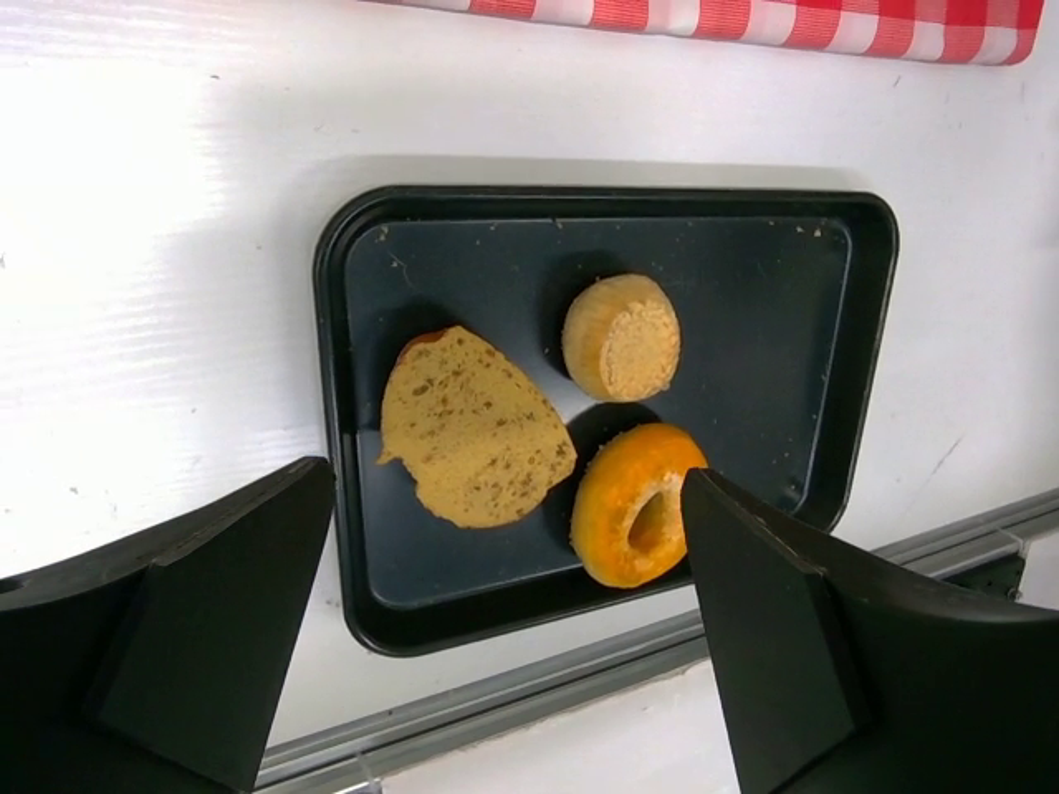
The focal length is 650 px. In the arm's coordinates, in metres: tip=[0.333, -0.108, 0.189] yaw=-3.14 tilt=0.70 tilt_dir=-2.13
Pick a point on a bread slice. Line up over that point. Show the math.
Bread slice: pixel (483, 445)
Where the gripper would land: (364, 333)
Gap right in the image ≈ 0.050 m
Gap up in the image ≈ -0.056 m
Image right, in the arm's axes = (cos(yaw), sin(yaw)) = (cos(-3.14), sin(-3.14)) = (-1.000, -0.002)
Image up, in the arm's axes = (-sin(yaw), cos(yaw)) = (0.002, -1.000)
Move = gap right × image right + gap up × image up = 0.050 × (-1.000, -0.002) + (-0.056) × (0.002, -1.000) = (-0.050, 0.056) m
Target = tip + move = (0.333, -0.108) + (-0.050, 0.056) = (0.283, -0.052) m
Distance to move = √((-0.050)² + 0.056²) = 0.075 m
Lined up already (within 0.02 m)? 0.075 ≥ 0.02, so no
